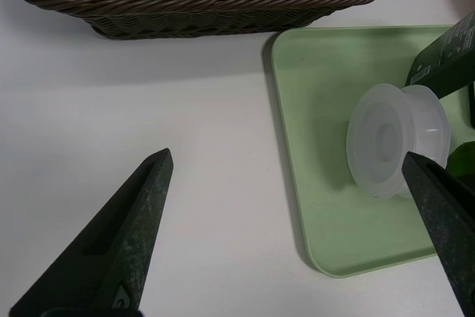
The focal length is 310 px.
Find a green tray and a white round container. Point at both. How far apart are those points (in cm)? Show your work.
Green tray: pixel (365, 231), depth ≈ 32.5 cm
White round container: pixel (399, 124), depth ≈ 25.7 cm
Offset in the image plane ≈ 10.3 cm
Depth offset = 32.5 − 25.7 = 6.8 cm
Total distance = √(offset in the image plane² + depth offset²) = √(10.3² + 6.8²) = 12.3 cm
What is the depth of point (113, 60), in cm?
30.8
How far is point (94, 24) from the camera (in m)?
0.267
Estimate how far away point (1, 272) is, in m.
0.255
